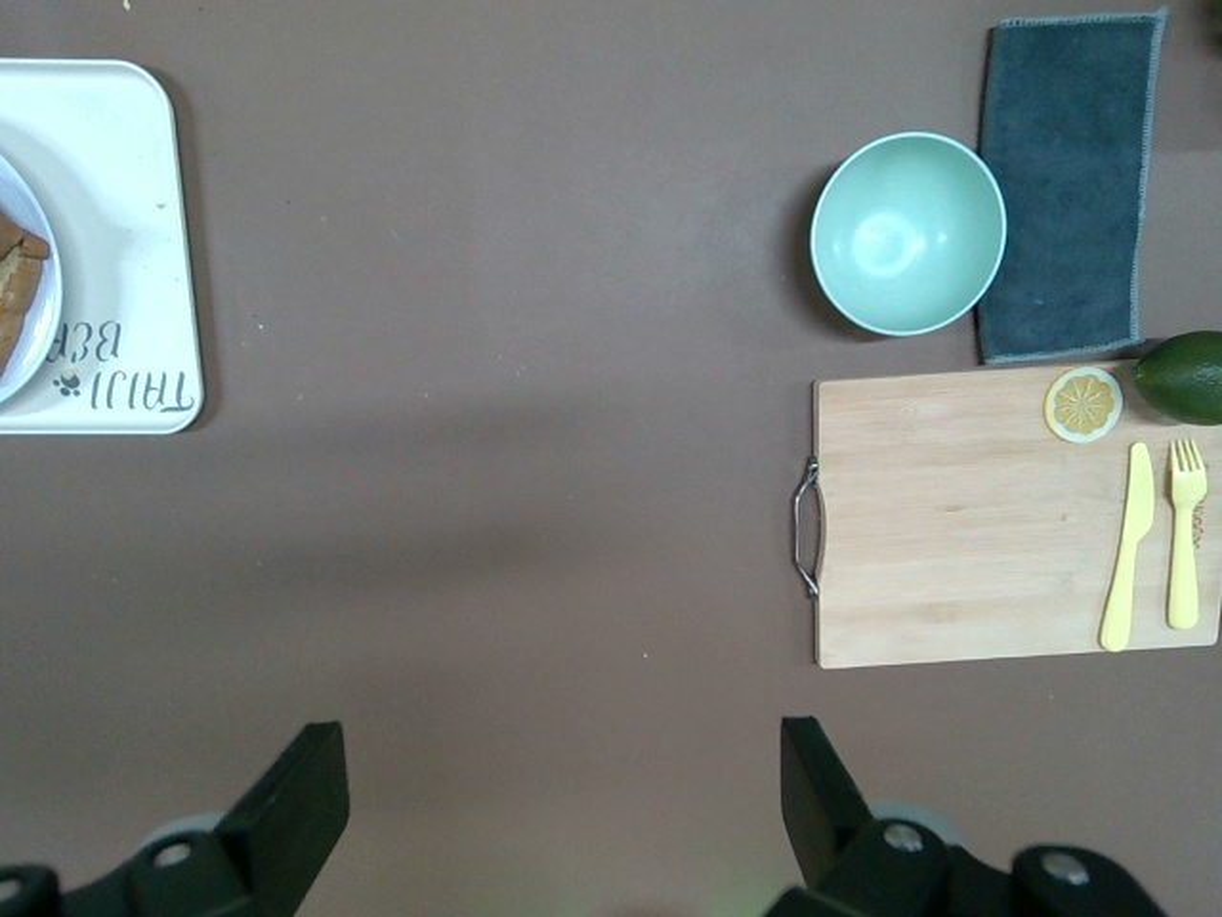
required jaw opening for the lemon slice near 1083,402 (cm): 5.9
